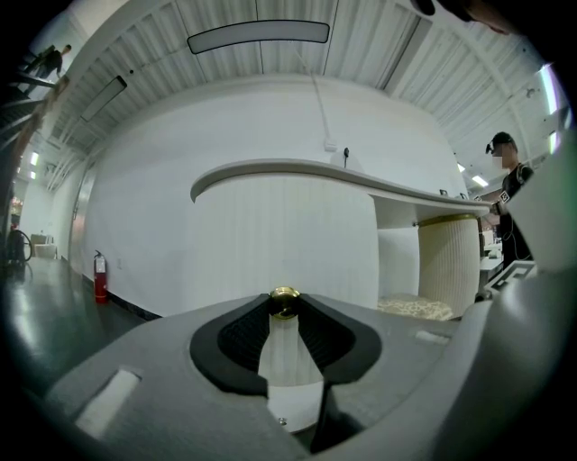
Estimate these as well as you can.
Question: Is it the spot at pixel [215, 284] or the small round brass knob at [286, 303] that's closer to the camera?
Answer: the small round brass knob at [286, 303]

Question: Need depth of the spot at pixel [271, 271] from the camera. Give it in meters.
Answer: about 0.124 meters

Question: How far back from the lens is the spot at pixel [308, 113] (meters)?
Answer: about 0.942 meters

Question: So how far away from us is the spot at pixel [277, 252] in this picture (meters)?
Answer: about 0.126 meters

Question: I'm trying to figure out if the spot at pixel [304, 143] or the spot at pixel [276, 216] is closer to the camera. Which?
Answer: the spot at pixel [276, 216]

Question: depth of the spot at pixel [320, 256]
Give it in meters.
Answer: about 0.131 meters

